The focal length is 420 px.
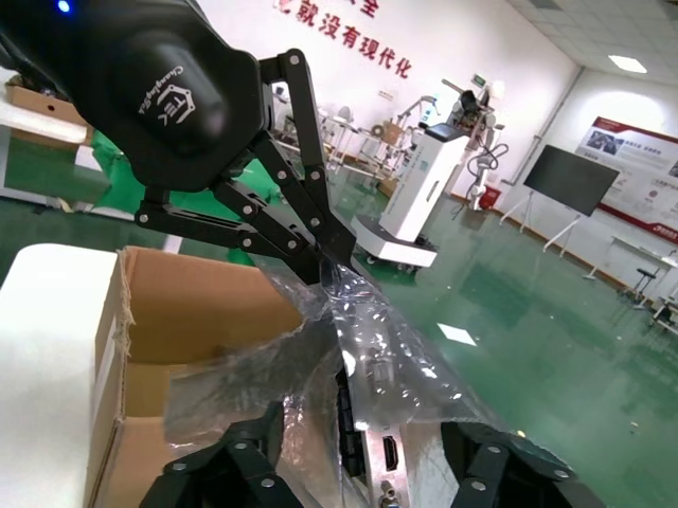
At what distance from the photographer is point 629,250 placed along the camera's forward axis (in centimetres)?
559.5

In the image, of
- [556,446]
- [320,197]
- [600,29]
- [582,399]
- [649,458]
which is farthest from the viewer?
[600,29]

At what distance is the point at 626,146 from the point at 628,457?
5.034 m

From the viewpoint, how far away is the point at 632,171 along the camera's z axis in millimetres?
5697

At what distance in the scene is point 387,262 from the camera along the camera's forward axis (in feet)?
11.244

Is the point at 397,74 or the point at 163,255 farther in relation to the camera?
the point at 397,74

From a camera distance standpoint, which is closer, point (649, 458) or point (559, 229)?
point (649, 458)

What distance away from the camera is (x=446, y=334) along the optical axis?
272.1 centimetres

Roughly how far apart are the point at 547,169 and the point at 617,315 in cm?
243.9

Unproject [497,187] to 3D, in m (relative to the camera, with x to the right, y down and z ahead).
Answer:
(2.615, -1.157, 6.937)

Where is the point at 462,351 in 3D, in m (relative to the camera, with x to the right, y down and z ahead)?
(0.759, 0.596, 2.597)

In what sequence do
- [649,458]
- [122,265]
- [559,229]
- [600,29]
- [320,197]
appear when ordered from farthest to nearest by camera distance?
[559,229], [600,29], [649,458], [122,265], [320,197]

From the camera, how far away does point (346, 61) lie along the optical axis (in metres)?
5.578

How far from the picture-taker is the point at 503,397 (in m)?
2.323

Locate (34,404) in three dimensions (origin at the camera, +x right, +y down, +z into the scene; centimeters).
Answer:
(-32.1, 15.5, 42.9)

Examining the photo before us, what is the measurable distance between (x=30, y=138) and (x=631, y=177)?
6801mm

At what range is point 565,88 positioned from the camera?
6.515 m

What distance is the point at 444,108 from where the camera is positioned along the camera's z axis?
6.164m

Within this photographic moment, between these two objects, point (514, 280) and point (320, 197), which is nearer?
point (320, 197)

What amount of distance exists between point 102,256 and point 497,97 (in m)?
2.970

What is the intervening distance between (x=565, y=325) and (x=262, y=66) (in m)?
4.327

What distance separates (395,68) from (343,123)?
112.8 centimetres

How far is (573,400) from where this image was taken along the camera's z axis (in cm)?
262.2
